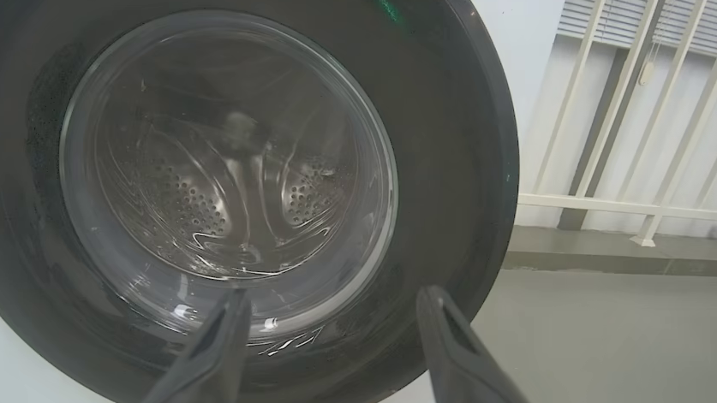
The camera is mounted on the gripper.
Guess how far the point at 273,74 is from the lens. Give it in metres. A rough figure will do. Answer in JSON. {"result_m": 0.44}
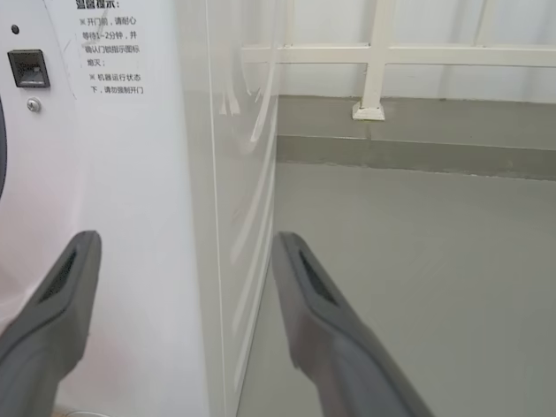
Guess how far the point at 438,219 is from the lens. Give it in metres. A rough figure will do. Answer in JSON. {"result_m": 1.04}
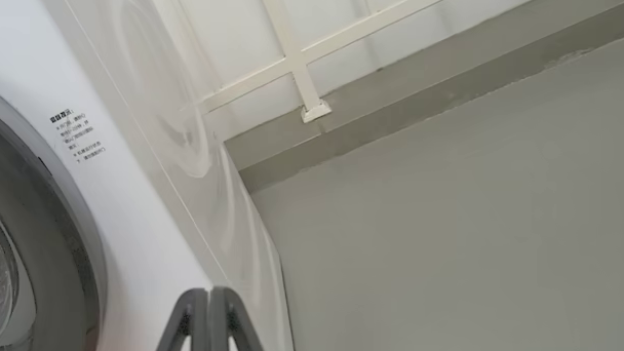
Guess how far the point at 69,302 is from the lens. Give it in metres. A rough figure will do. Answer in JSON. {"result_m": 0.48}
